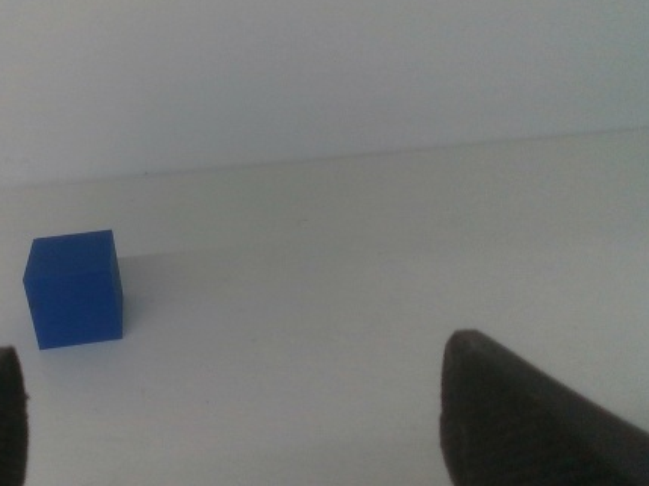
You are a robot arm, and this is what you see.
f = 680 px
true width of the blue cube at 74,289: 5.3 cm
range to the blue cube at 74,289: 40.1 cm
